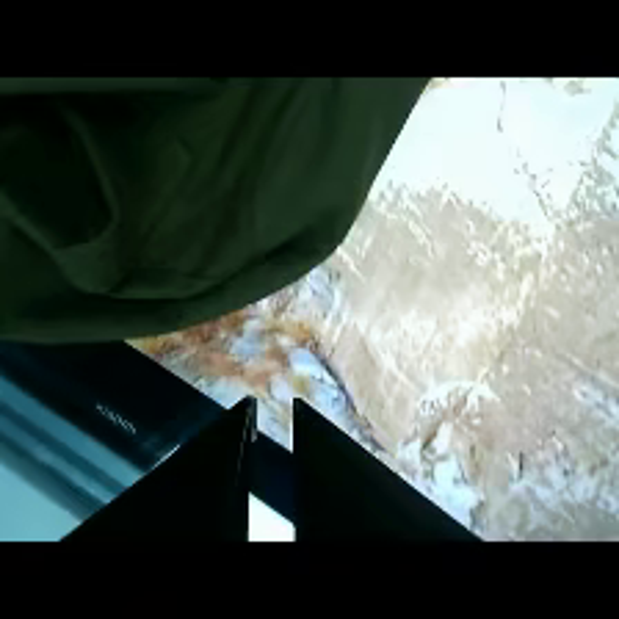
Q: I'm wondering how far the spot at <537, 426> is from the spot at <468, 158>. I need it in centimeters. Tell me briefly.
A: Straight line: 13.7 cm.
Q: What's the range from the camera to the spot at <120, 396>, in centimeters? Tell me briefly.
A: Maybe 39.2 cm.
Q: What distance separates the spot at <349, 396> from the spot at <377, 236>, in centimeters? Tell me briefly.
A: Looks like 8.7 cm.
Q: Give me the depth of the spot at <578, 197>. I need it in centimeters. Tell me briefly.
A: About 29.3 cm.
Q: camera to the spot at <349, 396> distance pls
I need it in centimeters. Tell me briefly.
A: Somewhere near 34.5 cm.
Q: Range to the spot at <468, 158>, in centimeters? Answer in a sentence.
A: Its depth is about 30.5 cm.
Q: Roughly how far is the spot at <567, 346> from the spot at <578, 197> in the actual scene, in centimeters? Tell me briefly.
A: Close to 7.0 cm.
